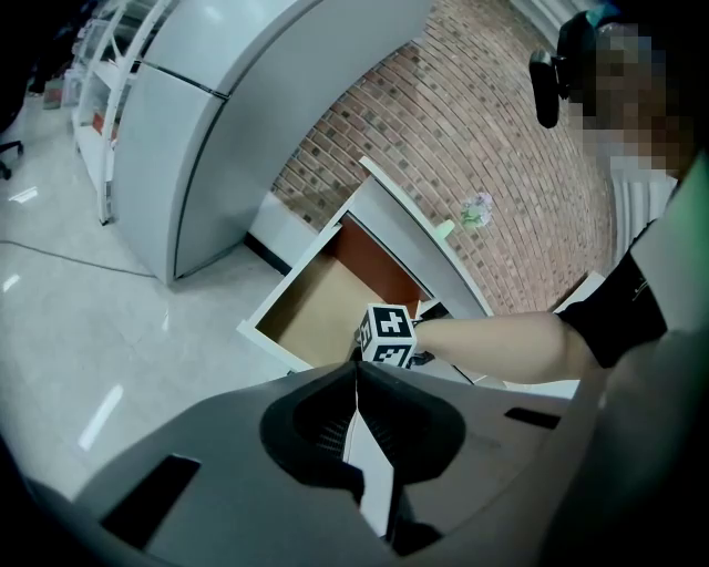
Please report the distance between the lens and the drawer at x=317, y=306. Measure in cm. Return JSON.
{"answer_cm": 37.6}
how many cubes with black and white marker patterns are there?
just one
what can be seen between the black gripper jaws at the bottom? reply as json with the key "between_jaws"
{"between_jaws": "a pale, pointed sliver"}
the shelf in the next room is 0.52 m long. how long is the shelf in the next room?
the shelf in the next room is 0.52 m long.
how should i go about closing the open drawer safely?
make sure all hands are clear of it, then push it in slowly and evenly.
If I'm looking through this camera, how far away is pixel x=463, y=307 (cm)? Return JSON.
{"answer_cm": 39.9}
